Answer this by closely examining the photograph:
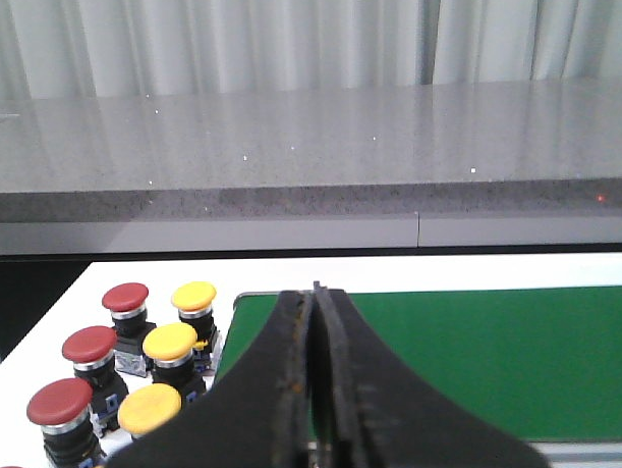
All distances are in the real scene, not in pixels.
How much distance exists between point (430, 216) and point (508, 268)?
0.106 m

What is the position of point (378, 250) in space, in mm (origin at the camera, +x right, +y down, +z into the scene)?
(84, 20, 630)

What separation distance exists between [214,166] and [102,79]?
55.7cm

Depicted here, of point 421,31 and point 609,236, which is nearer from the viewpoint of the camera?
point 609,236

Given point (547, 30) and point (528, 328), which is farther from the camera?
point (547, 30)

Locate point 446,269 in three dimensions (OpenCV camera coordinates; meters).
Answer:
(0.158, 0.041, 0.589)

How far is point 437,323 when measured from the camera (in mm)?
382

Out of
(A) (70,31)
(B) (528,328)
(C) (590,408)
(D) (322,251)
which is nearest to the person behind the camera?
(C) (590,408)

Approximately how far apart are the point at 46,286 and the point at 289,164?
36.3cm

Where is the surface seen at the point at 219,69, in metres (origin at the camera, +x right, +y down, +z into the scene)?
(-0.193, -0.346, 1.046)

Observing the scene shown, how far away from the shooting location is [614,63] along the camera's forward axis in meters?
1.122

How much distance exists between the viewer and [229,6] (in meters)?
0.990

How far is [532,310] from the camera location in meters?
0.390

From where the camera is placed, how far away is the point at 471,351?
35.3cm

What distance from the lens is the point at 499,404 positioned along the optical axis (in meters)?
0.310

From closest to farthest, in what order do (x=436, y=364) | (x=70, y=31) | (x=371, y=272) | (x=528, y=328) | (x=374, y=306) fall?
(x=436, y=364) < (x=528, y=328) < (x=374, y=306) < (x=371, y=272) < (x=70, y=31)

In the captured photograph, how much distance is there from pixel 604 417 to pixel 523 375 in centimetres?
4.8

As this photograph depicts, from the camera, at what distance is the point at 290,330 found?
0.301ft

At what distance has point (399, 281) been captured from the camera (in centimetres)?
56.8

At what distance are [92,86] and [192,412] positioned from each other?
1.171m

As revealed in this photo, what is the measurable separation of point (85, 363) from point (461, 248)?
0.439 metres

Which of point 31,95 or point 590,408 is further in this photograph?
point 31,95

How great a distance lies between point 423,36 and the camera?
1063 mm
